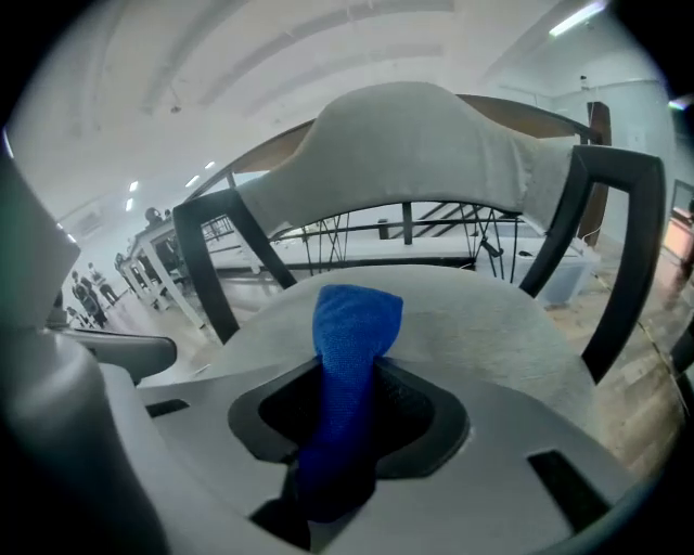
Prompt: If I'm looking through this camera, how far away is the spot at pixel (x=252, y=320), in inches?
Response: 8.7 in from the camera.

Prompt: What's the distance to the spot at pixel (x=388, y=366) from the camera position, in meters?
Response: Around 0.081 m.

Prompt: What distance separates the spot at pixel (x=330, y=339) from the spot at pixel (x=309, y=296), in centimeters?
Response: My estimate is 15.5 cm.

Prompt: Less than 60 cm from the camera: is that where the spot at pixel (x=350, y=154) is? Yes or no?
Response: yes

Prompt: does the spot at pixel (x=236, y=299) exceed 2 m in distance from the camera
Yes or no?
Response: no

